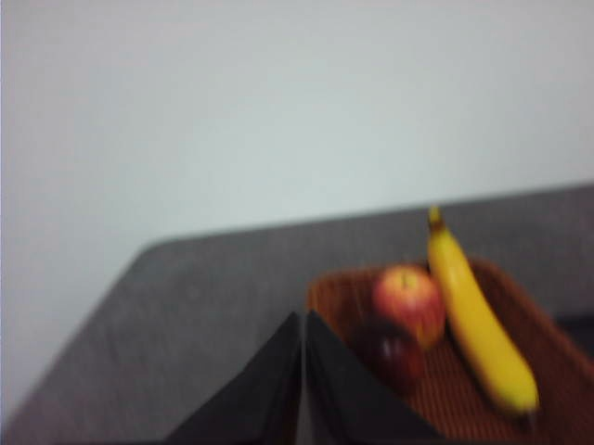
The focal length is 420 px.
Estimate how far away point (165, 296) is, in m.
0.578
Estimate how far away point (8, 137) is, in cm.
67.0
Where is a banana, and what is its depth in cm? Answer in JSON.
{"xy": [497, 363], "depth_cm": 32.6}
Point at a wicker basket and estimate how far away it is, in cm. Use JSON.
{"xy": [448, 398], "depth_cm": 34.6}
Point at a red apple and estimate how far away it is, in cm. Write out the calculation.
Position in the image: (406, 296)
Endpoints: (380, 276), (443, 323)
Span in the image = sqrt((443 - 380)^2 + (323 - 276)^2) = 79 px
True span: about 7.0 cm
Depth = focal length * true span / span in the image = 420 * 7.0 / 79 = 37.2 cm
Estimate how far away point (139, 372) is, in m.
0.438
